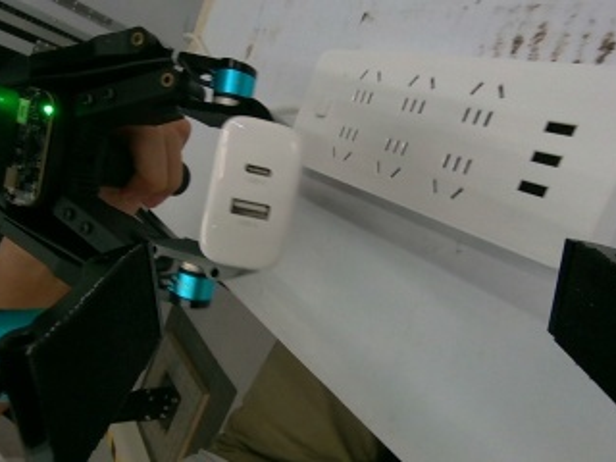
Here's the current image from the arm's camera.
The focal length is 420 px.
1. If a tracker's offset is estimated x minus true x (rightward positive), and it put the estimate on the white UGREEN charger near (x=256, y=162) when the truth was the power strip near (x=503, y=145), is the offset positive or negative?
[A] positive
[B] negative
B
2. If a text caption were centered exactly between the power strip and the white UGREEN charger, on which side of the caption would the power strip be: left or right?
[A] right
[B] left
A
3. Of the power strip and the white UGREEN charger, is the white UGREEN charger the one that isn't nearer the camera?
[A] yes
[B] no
B
